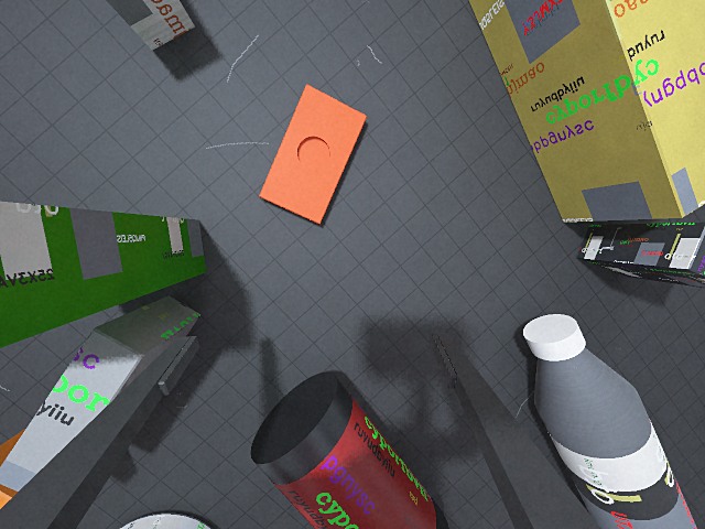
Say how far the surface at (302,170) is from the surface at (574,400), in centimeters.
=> roughly 21 cm
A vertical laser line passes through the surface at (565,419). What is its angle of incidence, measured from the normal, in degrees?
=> roughly 64 deg
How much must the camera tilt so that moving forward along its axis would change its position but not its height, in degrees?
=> roughly 81 deg
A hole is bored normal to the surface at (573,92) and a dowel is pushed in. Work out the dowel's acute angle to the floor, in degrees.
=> roughly 0 deg
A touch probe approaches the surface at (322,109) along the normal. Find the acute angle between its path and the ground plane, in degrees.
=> roughly 90 deg
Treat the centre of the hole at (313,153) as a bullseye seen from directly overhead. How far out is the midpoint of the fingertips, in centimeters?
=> roughly 9 cm
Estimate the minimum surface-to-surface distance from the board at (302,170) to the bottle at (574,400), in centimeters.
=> roughly 15 cm
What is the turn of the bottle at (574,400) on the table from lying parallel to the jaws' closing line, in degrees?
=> roughly 60 deg
